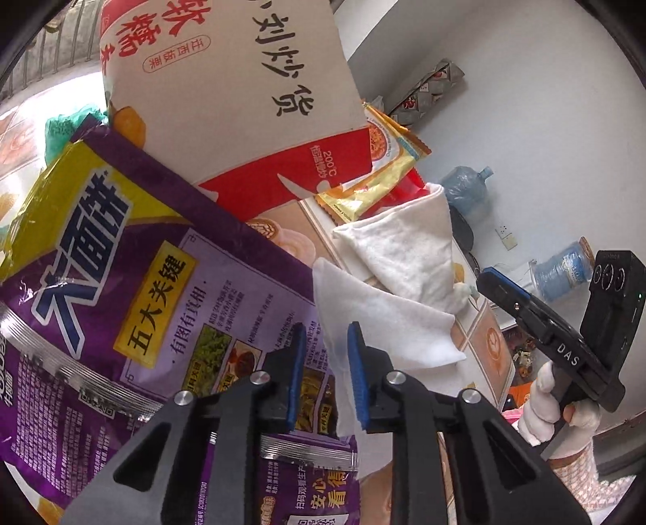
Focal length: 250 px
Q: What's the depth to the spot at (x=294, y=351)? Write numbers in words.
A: Ten centimetres
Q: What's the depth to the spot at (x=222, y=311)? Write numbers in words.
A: Eleven centimetres
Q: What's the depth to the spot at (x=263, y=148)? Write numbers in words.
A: Eleven centimetres
